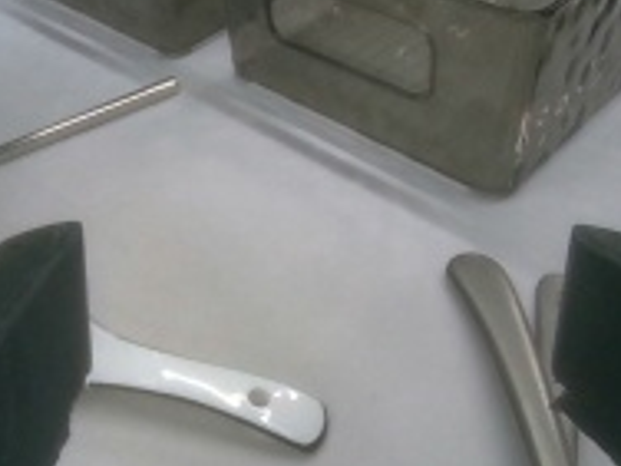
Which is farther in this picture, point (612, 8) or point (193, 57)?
point (193, 57)

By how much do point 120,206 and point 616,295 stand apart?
0.222 m

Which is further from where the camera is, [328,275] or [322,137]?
[322,137]

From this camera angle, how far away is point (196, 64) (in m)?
0.356

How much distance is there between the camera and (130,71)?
355 millimetres

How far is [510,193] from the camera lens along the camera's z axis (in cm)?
27.9

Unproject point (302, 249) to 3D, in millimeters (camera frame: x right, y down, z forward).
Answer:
(-4, 6, 262)

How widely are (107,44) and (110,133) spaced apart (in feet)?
0.269

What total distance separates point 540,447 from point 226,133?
7.20 inches

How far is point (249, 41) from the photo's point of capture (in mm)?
324

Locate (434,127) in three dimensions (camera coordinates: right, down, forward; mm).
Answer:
(46, -40, 273)

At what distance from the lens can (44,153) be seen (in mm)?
309

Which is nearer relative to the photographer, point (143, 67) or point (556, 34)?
point (556, 34)

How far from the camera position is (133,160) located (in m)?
0.304

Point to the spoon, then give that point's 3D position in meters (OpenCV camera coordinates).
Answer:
[189,385], at (-0.036, 0.045, 0.212)

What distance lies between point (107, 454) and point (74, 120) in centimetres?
17.2

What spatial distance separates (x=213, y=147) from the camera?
0.308 metres

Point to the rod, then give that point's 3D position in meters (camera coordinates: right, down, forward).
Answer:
(57, 137), at (-0.115, -0.043, 0.317)

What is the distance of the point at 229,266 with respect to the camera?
0.846ft
